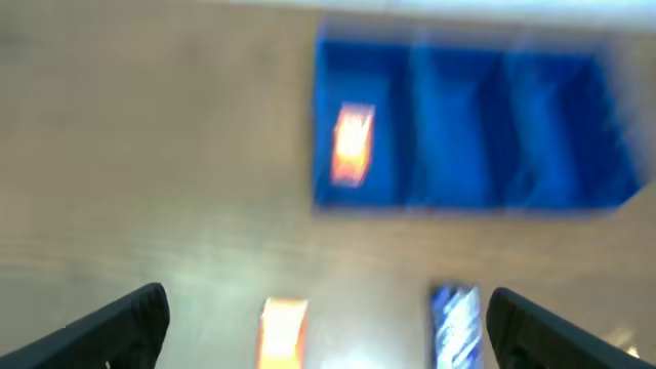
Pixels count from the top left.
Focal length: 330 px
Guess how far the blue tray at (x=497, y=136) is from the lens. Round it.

34 cm.

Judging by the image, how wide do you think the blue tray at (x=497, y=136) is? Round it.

17 cm.

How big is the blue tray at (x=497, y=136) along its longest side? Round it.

29 cm.

